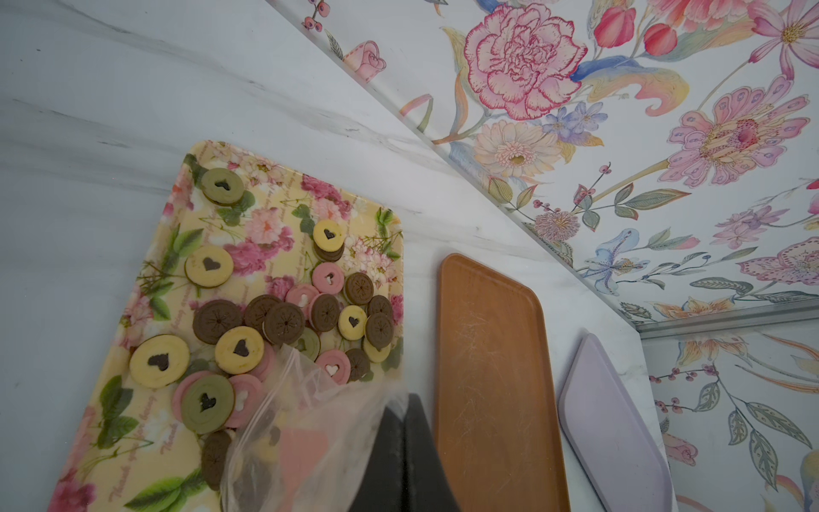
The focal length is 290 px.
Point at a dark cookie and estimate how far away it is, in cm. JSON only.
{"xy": [217, 317], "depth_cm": 20.7}
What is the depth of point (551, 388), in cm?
41.4
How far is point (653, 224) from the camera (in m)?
0.52
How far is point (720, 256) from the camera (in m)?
0.54
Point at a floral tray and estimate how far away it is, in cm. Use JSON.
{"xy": [132, 466], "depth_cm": 16.6}
